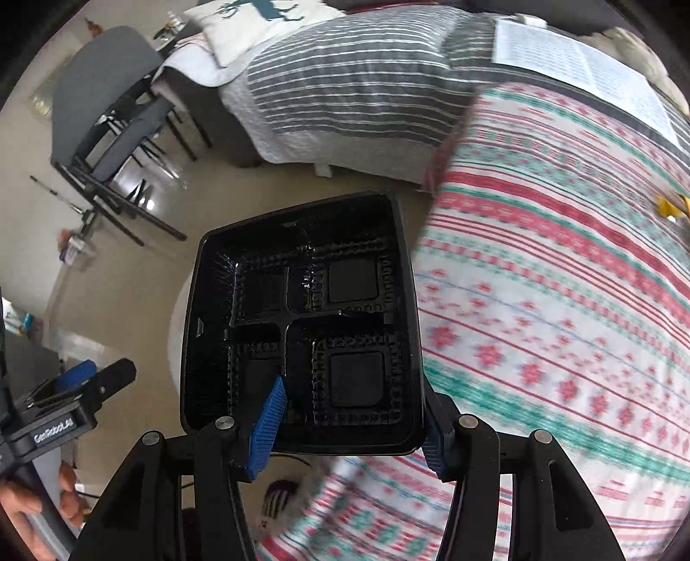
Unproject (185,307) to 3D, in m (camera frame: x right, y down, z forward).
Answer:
(-0.157, 0.004, 0.227)

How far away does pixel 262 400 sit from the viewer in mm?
87

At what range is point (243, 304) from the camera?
13.8 cm

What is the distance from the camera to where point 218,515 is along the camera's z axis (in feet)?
0.128

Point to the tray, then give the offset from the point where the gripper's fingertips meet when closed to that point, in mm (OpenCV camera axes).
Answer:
(301,327), offset (-21, -26, -10)

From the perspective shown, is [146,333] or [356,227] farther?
[146,333]

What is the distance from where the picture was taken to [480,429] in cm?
6.8

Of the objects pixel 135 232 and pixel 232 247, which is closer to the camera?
pixel 232 247

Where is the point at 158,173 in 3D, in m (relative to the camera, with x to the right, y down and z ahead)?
(-1.189, -0.823, 1.226)

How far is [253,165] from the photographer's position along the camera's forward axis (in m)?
0.784

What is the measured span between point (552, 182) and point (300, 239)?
0.195 meters

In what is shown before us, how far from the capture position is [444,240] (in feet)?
0.537

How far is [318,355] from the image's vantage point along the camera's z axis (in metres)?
0.122

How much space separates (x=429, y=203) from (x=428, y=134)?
179 millimetres

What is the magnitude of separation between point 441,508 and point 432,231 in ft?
0.563

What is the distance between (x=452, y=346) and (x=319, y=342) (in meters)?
0.072

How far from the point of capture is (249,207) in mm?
726

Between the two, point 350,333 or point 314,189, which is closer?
point 350,333
